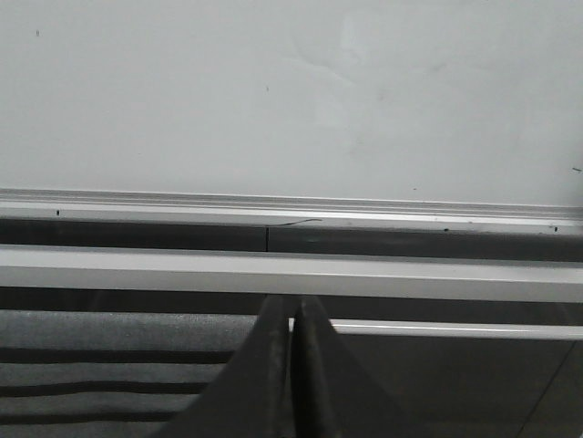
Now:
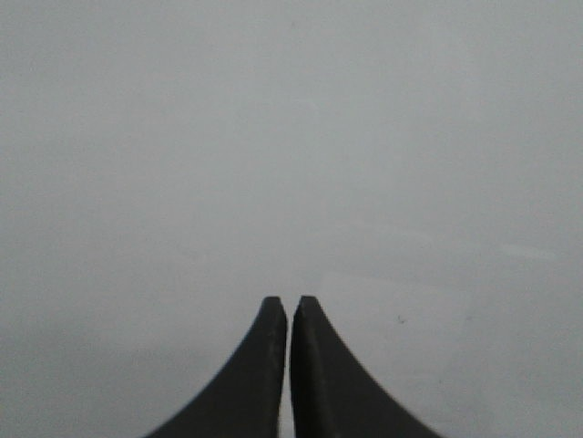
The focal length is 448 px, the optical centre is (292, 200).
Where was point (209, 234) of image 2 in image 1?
out of view
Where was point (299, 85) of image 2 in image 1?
out of view
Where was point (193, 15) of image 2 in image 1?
out of view
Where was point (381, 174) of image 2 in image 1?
out of view
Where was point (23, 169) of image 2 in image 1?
out of view
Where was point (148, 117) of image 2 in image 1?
out of view
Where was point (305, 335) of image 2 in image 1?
on the gripper
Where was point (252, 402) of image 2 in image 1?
on the gripper
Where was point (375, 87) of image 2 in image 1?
out of view
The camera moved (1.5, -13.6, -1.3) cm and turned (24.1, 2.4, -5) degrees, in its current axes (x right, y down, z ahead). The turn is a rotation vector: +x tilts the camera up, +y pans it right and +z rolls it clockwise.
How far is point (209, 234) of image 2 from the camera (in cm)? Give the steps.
Match in image 1: out of view, so can't triangulate
Depth: about 21.6 cm
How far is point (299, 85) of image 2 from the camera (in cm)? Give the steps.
Match in image 1: out of view, so can't triangulate
Depth: about 21.7 cm
